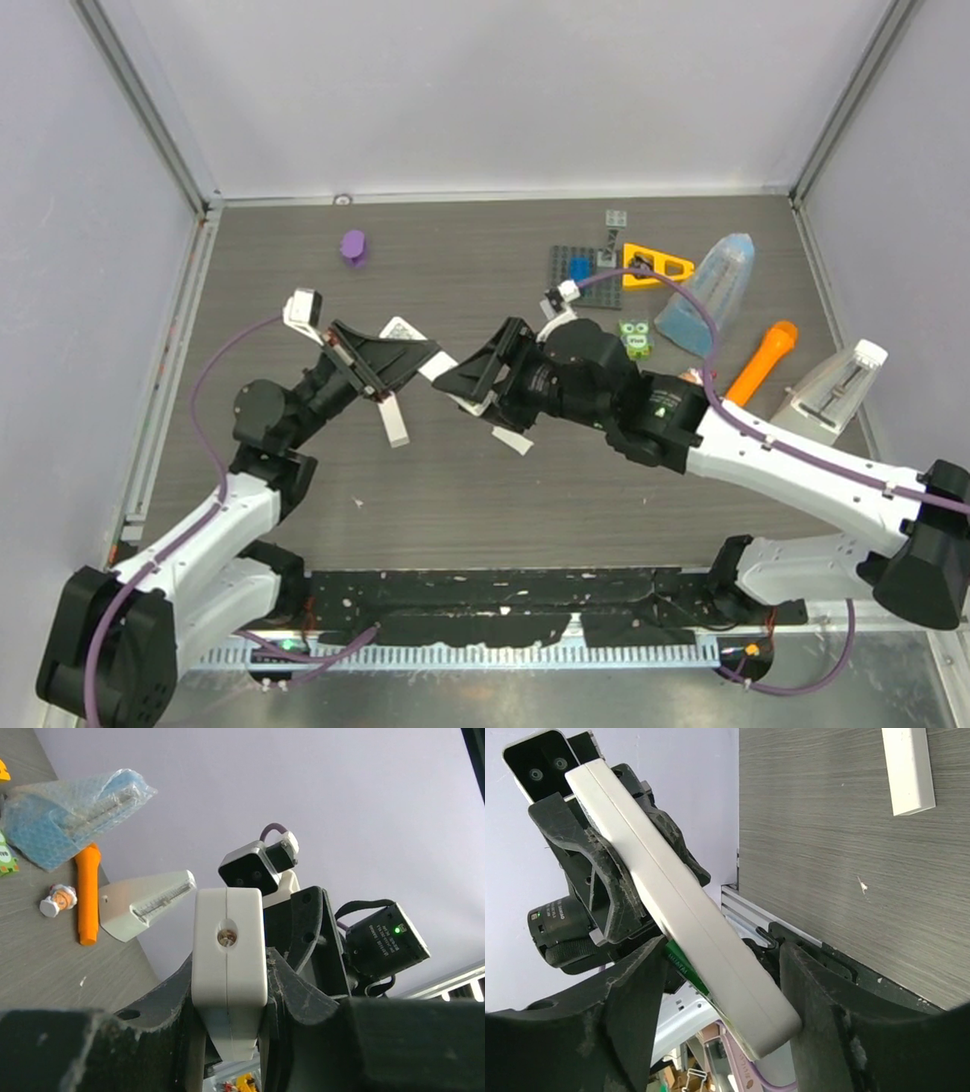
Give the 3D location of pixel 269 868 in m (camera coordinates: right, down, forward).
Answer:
(0.022, -0.034, 0.271)

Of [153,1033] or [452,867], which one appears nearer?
[153,1033]

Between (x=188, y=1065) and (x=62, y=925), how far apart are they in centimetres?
53.7

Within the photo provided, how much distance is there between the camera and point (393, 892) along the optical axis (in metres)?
0.84

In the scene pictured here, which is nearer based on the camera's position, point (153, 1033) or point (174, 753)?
point (153, 1033)

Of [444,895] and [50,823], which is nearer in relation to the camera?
[50,823]

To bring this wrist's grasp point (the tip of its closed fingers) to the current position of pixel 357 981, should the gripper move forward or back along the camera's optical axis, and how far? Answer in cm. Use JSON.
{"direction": "forward", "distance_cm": 13.9}

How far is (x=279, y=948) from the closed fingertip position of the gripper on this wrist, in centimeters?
9.8

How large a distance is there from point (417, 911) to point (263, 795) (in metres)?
0.50

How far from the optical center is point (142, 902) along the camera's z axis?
0.67 m

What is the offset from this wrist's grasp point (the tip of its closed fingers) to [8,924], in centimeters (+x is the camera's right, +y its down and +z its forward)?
(-30.1, 0.0, 27.3)

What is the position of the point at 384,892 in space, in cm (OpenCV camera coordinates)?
(36.7, -4.6, 84.2)

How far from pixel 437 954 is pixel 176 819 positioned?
0.77 m

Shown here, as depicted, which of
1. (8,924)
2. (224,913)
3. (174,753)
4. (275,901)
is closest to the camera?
(224,913)

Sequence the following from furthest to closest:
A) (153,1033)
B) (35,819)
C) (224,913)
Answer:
(35,819), (224,913), (153,1033)

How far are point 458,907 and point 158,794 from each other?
82.1 cm

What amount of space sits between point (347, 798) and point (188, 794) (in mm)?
390

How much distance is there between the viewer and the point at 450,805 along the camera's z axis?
809 millimetres

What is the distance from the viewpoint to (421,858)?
0.83 metres

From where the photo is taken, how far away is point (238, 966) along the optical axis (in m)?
0.09

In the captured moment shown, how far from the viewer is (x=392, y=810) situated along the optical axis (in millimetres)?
809

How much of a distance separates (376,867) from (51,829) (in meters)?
0.72

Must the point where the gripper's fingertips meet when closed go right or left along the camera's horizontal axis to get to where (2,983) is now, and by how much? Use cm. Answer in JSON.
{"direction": "left", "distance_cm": 27.6}

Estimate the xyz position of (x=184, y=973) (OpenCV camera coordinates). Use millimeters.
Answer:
(-19, 20, 106)

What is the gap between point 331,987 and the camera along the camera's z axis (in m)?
0.22

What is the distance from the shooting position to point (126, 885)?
69.0 centimetres

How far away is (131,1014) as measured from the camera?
7.3cm
